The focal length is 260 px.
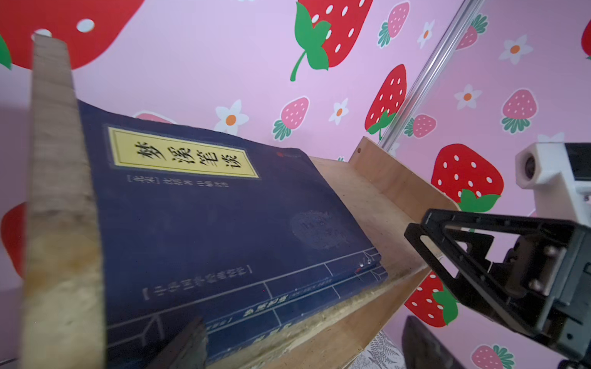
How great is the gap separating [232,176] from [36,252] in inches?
4.71

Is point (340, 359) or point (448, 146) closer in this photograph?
point (340, 359)

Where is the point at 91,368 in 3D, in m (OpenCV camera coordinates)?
(-0.048, 0.040, 0.063)

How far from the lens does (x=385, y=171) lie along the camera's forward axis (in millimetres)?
403

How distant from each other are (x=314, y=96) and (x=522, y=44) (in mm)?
538

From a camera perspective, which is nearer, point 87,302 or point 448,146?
point 87,302

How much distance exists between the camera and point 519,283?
0.488 ft

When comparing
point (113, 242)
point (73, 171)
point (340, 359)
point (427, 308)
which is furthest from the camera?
point (427, 308)

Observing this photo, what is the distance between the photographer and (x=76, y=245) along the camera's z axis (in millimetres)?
70

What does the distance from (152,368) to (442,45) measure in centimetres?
87.1

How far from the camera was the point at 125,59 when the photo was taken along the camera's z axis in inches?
11.80

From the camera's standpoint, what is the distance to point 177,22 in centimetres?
31.0

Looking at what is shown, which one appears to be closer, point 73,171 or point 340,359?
point 73,171

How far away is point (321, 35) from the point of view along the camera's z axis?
44.4cm

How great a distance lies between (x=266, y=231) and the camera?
0.160m

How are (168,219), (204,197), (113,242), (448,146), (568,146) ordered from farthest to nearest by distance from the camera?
(448,146), (568,146), (204,197), (168,219), (113,242)

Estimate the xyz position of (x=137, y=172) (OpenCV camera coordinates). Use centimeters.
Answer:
(-8.3, -0.6, 14.1)

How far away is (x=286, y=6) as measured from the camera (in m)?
0.378

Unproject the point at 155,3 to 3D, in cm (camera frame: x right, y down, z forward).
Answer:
(-15.2, -18.5, 28.8)

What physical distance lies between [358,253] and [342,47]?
42.0 centimetres

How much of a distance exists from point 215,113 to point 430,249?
344 mm

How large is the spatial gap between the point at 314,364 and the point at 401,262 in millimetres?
216

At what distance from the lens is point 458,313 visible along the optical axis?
0.702m
